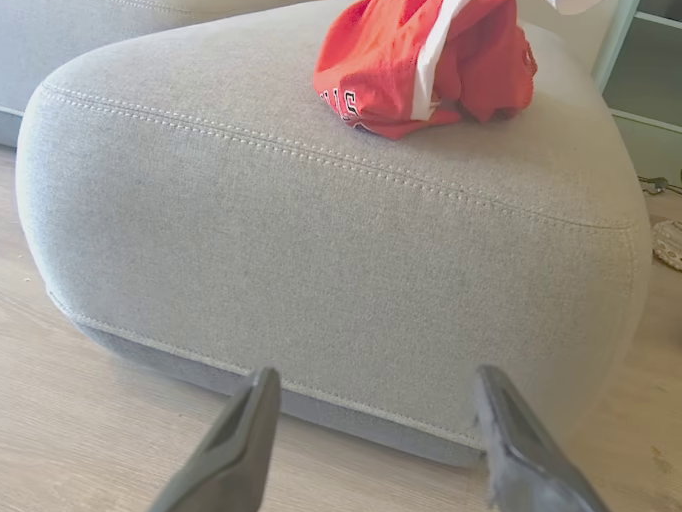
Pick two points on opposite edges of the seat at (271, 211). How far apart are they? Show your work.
Actual size ~ 53.0 cm
Edge pixels: (16, 173), (649, 268)
Size in pixels = sqrt((649 - 16)**2 + (268 - 173)**2) = 640 px
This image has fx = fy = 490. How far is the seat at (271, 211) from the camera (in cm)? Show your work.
Depth = focal length * actual size / size in pixels = 490 * 53.0 / 640 = 40.6 cm
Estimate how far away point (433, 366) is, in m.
0.411
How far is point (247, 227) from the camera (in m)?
0.387
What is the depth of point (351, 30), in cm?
37.1
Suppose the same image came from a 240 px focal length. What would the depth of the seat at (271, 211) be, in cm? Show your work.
Depth = focal length * actual size / size in pixels = 240 * 53.0 / 640 = 19.9 cm
